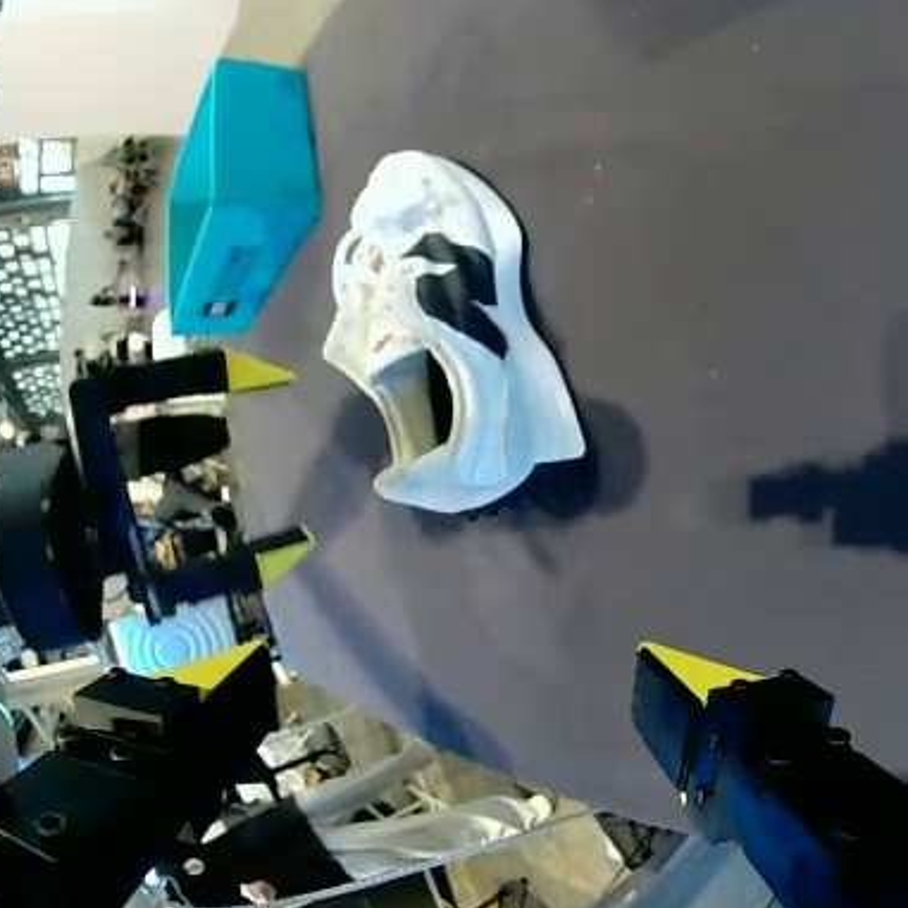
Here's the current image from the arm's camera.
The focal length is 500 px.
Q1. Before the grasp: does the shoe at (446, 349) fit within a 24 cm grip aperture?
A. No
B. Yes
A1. B

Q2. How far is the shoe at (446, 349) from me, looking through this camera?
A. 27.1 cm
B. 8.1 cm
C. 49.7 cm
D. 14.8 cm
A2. A

